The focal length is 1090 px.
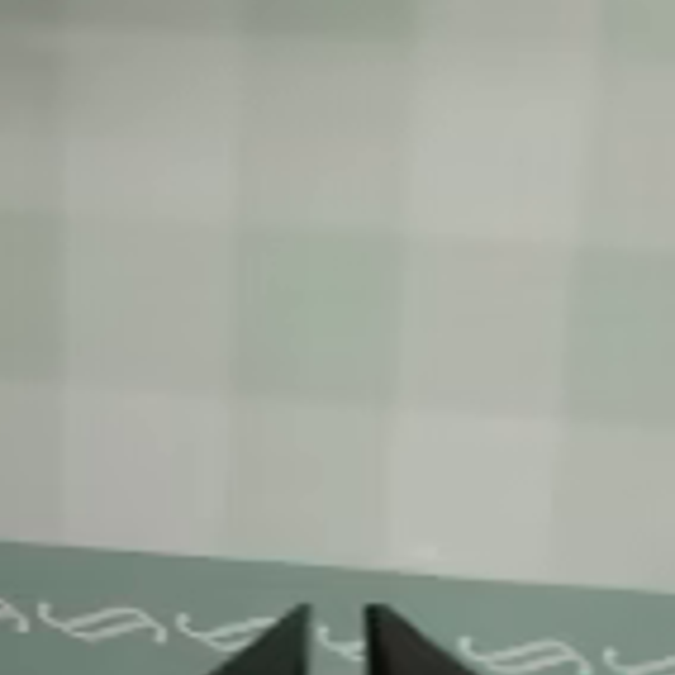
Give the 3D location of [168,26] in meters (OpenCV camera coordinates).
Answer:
(-0.038, -0.071, 0.254)

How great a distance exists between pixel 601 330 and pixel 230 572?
10.9 cm

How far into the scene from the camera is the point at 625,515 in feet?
0.868

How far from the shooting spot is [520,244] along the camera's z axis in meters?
0.258

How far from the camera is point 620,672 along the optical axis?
269 mm

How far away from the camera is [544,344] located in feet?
0.855

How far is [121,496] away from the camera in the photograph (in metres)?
0.270

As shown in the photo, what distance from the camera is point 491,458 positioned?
0.868 ft

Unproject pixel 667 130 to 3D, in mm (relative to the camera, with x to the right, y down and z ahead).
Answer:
(75, -47, 253)

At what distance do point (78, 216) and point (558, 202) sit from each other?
113mm

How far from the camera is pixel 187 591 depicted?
0.272 m

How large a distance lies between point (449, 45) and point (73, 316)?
0.108 metres

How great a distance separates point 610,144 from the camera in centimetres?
25.4

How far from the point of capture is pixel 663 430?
10.30 inches

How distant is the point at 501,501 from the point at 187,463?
7.8 centimetres

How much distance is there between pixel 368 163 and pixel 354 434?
6.5 centimetres

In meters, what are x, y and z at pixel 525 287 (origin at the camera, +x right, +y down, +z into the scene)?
(0.044, -0.012, 0.259)

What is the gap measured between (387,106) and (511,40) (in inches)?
1.22
